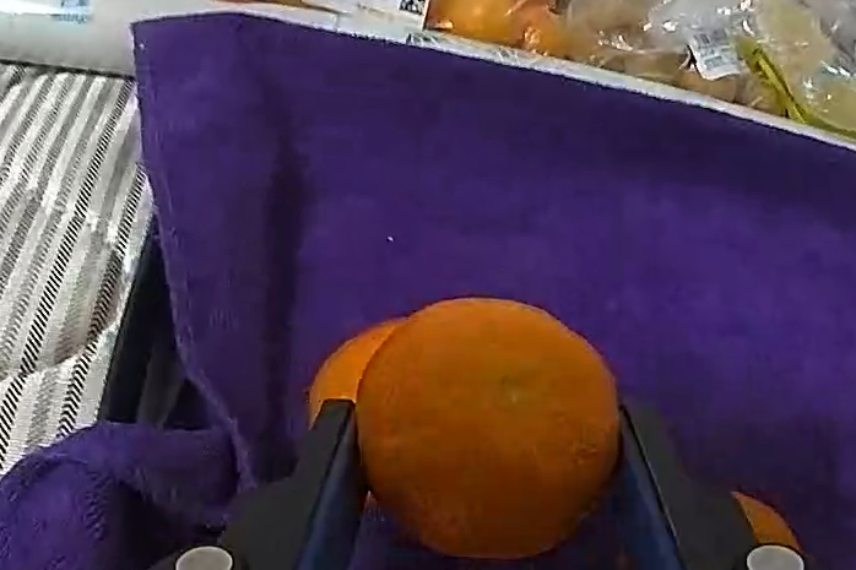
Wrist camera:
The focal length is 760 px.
(1) The large orange at x=488, y=432 — how wide is it in reality?
Options: 3.8cm | 1.7cm | 2.5cm | 5.7cm
Solution: 3.8cm
(2) Which one is farther, camera-wise: the large orange at x=488, y=432 or the purple towel at x=775, y=288?
Options: the large orange | the purple towel
Solution: the purple towel
